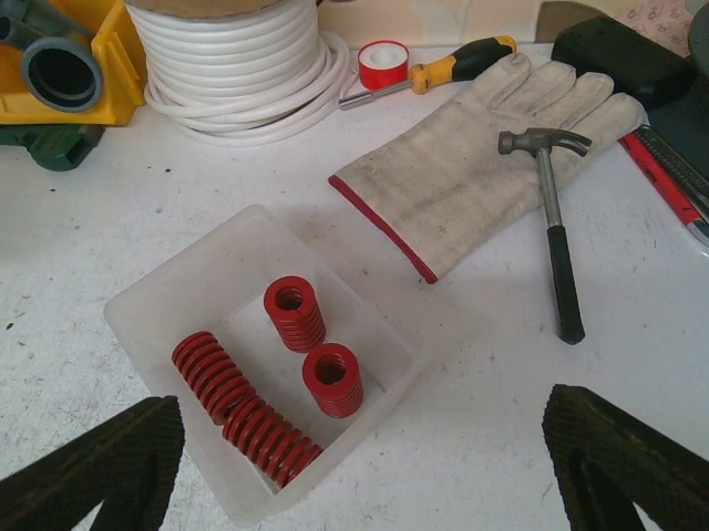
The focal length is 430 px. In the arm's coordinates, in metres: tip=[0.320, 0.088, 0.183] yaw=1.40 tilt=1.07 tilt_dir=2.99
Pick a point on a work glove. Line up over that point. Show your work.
Work glove: pixel (439, 188)
Going straight down, the gripper lands at: (374, 498)
Offset right in the picture: about 0.055 m
Offset up in the picture: about 0.211 m
Picture right, in the arm's axes = (cos(yaw), sin(yaw)) = (cos(1.40), sin(1.40)) = (0.170, 0.985)
Picture up, in the arm's axes = (-sin(yaw), cos(yaw)) = (-0.985, 0.170)
Move = offset right * picture right + offset up * picture up = 0.055 * (0.170, 0.985) + 0.211 * (-0.985, 0.170) = (-0.198, 0.090) m
New position = tip + move = (0.320, 0.088) + (-0.198, 0.090) = (0.122, 0.178) m
Distance to move = sqrt((-0.198)^2 + 0.090^2) = 0.217 m
Already lined up (within 0.02 m)? 0.217 >= 0.02, so no
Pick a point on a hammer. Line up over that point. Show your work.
Hammer: pixel (537, 141)
Going straight down, the gripper lands at: (374, 498)
Offset right in the picture: about 0.132 m
Offset up in the picture: about 0.237 m
Picture right, in the arm's axes = (cos(yaw), sin(yaw)) = (cos(1.40), sin(1.40)) = (0.170, 0.985)
Picture up, in the arm's axes = (-sin(yaw), cos(yaw)) = (-0.985, 0.170)
Move = offset right * picture right + offset up * picture up = 0.132 * (0.170, 0.985) + 0.237 * (-0.985, 0.170) = (-0.211, 0.170) m
New position = tip + move = (0.320, 0.088) + (-0.211, 0.170) = (0.109, 0.258) m
Distance to move = sqrt((-0.211)^2 + 0.170^2) = 0.271 m
Already lined up (within 0.02 m)? 0.271 >= 0.02, so no
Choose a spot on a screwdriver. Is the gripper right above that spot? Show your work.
Screwdriver: pixel (476, 55)
Going straight down, the gripper lands at: (374, 498)
Offset right in the picture: about 0.106 m
Offset up in the picture: about 0.366 m
Picture right, in the arm's axes = (cos(yaw), sin(yaw)) = (cos(1.40), sin(1.40)) = (0.170, 0.985)
Picture up, in the arm's axes = (-sin(yaw), cos(yaw)) = (-0.985, 0.170)
Move = offset right * picture right + offset up * picture up = 0.106 * (0.170, 0.985) + 0.366 * (-0.985, 0.170) = (-0.342, 0.167) m
New position = tip + move = (0.320, 0.088) + (-0.342, 0.167) = (-0.022, 0.255) m
Distance to move = sqrt((-0.342)^2 + 0.167^2) = 0.381 m
Lined up (within 0.02 m)? 0.381 >= 0.02, so no
